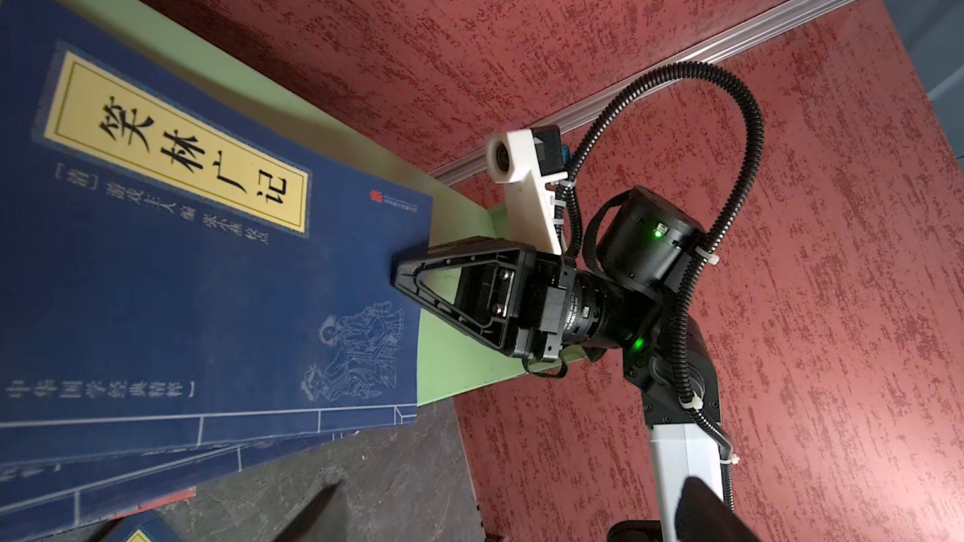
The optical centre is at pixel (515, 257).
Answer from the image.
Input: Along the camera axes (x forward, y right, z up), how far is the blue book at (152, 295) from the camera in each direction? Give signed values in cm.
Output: (14.3, -12.1, -1.1)
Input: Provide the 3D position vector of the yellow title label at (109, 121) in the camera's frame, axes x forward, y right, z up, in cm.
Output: (14.3, -13.5, 4.3)
